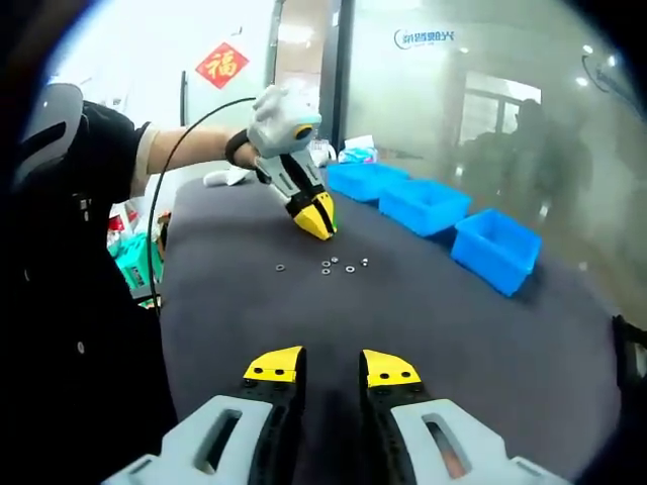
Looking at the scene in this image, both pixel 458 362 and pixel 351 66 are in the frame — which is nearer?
pixel 458 362

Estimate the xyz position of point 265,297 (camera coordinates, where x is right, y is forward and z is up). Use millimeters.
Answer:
(-65, 195, -47)

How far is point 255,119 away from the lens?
20.2 centimetres

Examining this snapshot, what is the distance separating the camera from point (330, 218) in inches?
10.81

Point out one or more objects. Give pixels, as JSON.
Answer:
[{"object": "red sign", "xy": [224, 63]}]

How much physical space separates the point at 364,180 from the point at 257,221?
0.208 metres

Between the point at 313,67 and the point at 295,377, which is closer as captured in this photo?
the point at 295,377

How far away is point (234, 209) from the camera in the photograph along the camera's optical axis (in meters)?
0.368

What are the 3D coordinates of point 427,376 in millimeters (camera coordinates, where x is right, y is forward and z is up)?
(71, 130, -97)

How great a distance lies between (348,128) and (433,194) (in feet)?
1.986

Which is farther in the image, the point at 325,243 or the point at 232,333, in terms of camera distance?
the point at 325,243

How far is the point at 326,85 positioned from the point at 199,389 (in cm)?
108.1

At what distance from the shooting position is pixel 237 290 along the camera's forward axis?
0.652 ft

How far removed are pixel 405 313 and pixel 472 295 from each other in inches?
3.72

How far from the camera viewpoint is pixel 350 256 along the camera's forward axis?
260 mm

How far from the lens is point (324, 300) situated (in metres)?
0.197

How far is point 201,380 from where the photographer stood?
114mm

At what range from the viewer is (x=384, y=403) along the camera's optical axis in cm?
6.0
